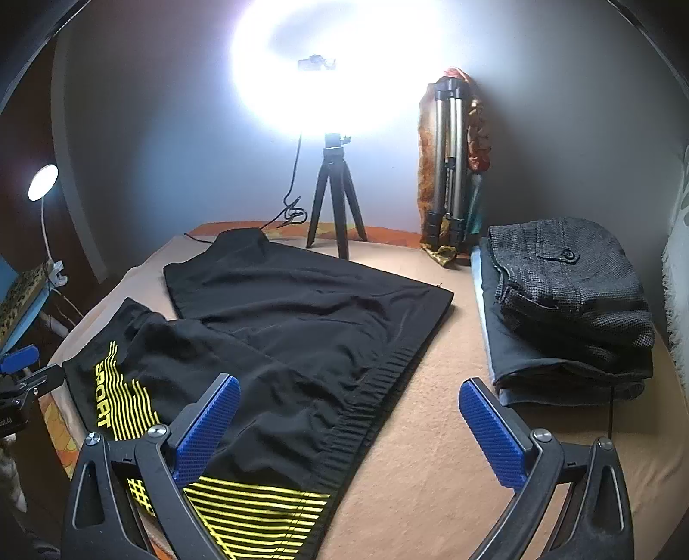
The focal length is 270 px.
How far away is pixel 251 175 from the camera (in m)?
0.517

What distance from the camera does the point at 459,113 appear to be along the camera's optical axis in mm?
310

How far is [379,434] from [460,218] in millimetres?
344

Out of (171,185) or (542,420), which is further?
(171,185)

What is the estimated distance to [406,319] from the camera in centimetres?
31.6

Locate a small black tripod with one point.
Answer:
(336,198)

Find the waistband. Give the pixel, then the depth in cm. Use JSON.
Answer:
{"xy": [374, 409], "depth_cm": 22.0}

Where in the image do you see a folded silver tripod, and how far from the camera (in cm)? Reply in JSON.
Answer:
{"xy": [451, 163], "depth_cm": 36.3}

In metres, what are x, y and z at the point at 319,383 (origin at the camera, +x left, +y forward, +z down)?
(0.024, 0.240, 0.088)

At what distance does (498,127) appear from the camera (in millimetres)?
371

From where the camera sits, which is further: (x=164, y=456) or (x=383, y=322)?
(x=383, y=322)

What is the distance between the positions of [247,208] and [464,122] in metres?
0.489

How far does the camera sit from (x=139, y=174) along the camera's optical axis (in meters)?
0.561

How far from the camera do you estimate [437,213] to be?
0.418m

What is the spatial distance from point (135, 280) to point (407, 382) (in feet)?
1.745

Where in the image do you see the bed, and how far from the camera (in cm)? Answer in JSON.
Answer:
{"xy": [430, 430], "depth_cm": 20.9}

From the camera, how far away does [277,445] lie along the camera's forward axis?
0.190 m

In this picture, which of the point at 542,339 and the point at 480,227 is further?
the point at 480,227

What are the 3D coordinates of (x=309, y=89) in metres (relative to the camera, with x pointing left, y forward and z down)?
(0.063, 0.363, -0.355)

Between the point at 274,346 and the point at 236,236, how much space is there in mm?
318

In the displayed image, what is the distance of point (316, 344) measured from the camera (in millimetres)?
282
